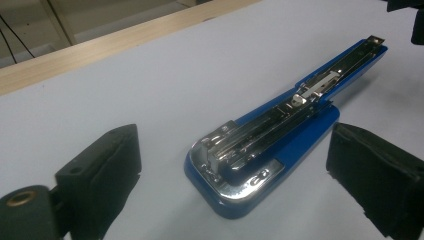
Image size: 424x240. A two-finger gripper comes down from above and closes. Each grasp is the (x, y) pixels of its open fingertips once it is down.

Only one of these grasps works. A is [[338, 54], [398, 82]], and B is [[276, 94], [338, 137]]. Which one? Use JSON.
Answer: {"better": "B", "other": "off_balance"}

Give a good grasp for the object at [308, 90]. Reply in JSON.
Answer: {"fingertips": [[273, 94], [340, 137]]}

